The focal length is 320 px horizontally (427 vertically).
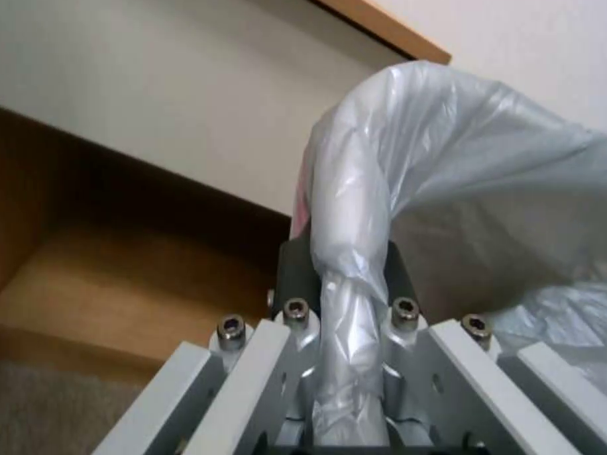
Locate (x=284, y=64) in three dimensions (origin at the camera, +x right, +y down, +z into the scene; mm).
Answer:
(-15, -96, 254)

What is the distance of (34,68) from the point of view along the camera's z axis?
0.244 meters

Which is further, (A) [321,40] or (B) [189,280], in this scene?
(B) [189,280]

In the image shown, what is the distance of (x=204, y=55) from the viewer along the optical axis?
0.247 m

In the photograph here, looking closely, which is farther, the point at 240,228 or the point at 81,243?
the point at 240,228

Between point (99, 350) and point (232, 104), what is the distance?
0.308m

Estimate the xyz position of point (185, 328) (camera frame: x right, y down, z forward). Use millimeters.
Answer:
(-168, 107, 461)

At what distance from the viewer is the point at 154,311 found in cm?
45.9

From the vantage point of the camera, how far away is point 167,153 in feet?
0.913

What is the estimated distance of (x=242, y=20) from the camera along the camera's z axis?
0.238 m

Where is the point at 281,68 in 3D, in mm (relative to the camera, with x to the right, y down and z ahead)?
(-17, -94, 255)

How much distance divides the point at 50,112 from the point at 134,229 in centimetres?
29.2

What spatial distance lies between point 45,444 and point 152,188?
1.105ft

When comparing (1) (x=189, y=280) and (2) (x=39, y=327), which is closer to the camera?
(2) (x=39, y=327)

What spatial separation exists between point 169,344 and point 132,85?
0.278m

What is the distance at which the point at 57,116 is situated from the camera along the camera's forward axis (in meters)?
0.260

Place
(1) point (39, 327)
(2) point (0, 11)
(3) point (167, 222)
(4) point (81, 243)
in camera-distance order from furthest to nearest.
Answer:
(3) point (167, 222), (4) point (81, 243), (1) point (39, 327), (2) point (0, 11)

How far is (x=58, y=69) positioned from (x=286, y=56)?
0.570 feet

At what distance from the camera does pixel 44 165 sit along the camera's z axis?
0.411 metres

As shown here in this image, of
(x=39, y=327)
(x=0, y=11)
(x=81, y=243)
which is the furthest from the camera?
(x=81, y=243)

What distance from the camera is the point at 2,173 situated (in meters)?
0.344

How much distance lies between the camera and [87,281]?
443 mm
